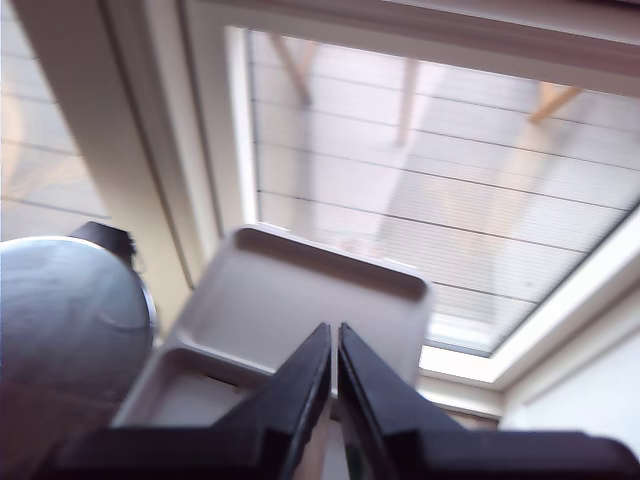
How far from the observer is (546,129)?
0.615m

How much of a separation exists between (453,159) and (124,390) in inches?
20.72

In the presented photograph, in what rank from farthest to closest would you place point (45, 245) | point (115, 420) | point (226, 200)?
point (226, 200), point (45, 245), point (115, 420)

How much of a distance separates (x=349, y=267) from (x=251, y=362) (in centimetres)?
15.0

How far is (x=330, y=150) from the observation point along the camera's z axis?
690mm

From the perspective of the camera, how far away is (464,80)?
558 millimetres

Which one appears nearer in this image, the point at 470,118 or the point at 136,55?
the point at 136,55

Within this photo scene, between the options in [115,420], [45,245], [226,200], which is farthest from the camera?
[226,200]

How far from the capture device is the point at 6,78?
2.328ft

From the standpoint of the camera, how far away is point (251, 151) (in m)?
0.642

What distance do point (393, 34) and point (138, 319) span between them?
395 millimetres

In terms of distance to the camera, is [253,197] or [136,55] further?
[253,197]

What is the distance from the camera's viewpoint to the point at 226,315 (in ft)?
1.574

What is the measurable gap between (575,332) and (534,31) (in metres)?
0.691

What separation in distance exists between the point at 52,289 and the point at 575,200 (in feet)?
2.420

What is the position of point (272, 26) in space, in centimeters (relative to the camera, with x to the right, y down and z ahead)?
(-5.4, -21.6, 46.1)

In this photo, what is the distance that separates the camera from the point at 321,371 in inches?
4.03

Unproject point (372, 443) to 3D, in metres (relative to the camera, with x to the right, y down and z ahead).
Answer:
(0.008, 0.037, 0.082)

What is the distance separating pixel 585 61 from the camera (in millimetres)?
432

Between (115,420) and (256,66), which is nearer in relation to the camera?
(115,420)

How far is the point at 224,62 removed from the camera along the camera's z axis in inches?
19.41

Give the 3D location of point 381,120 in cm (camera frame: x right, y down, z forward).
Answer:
(7.8, -16.8, 63.9)

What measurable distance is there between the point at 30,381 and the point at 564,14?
0.603 m
